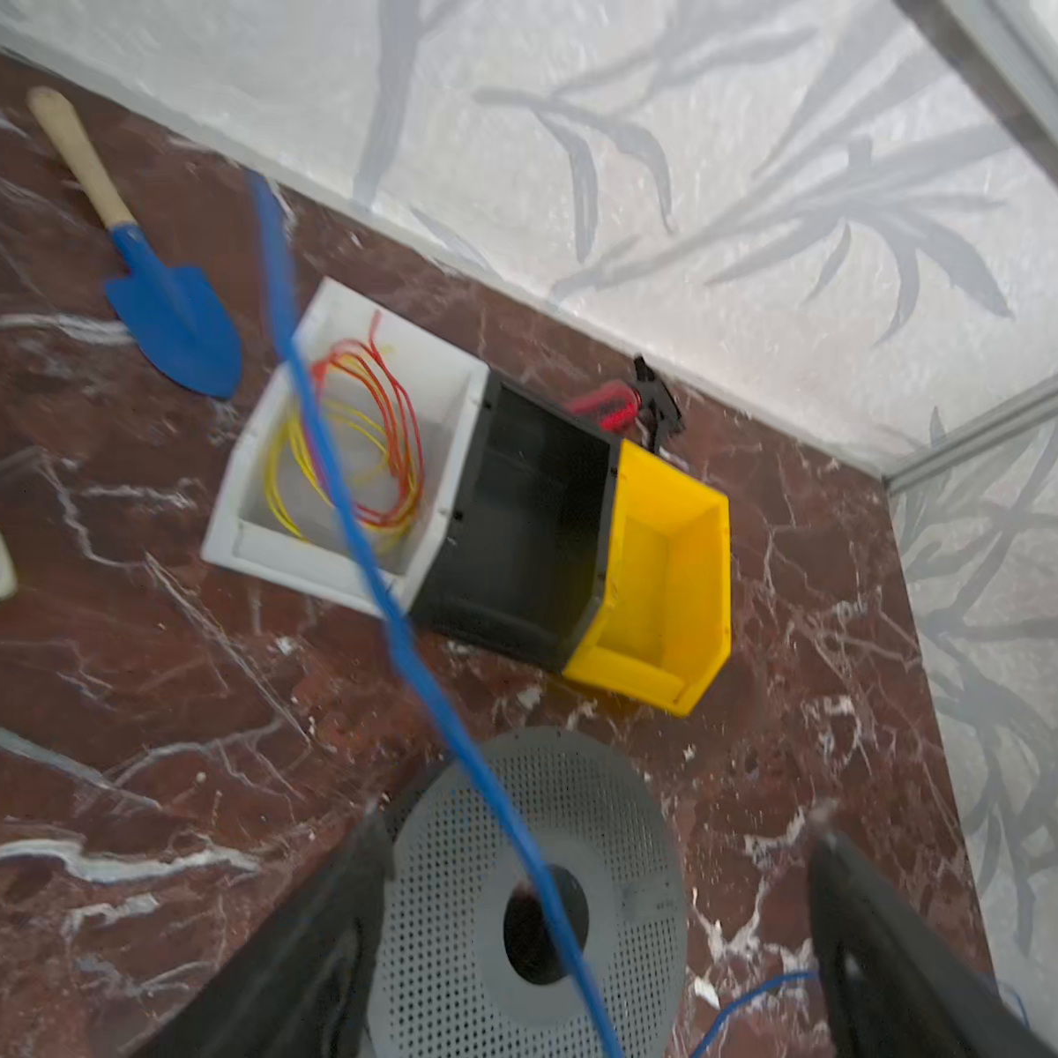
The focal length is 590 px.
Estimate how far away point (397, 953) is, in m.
0.292
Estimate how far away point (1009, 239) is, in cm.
59.7
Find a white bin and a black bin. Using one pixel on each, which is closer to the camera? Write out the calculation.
White bin: pixel (247, 541), depth ≈ 34.8 cm
Black bin: pixel (511, 589), depth ≈ 47.5 cm
Compare the depths: 34.8 < 47.5
Closer: white bin
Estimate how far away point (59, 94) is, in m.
0.428
